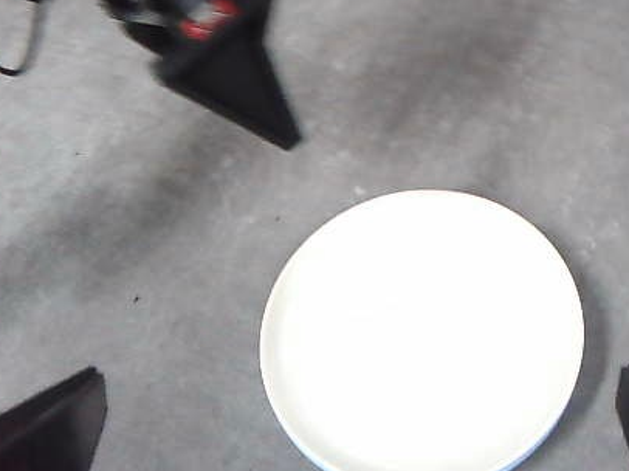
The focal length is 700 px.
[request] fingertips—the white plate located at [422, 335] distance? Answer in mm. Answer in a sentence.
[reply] Measured from the fingertips, the white plate located at [422, 335] is 345 millimetres away.
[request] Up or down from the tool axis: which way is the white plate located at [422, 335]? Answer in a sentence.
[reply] For pointing at the white plate located at [422, 335], the required vertical shift in the gripper's own frame is down.
